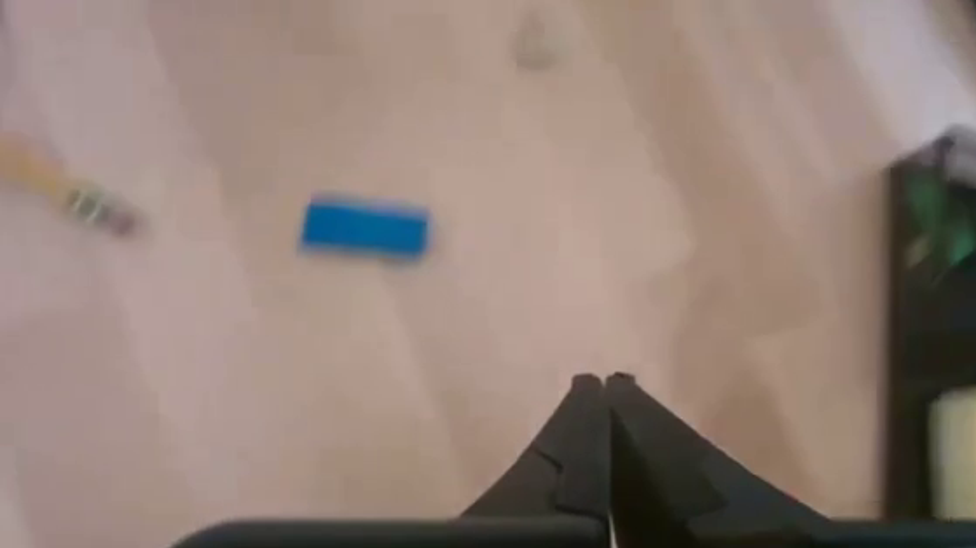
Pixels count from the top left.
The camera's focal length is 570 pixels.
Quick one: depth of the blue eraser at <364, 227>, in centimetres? 23.3 centimetres
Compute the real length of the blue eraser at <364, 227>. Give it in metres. 0.051 metres
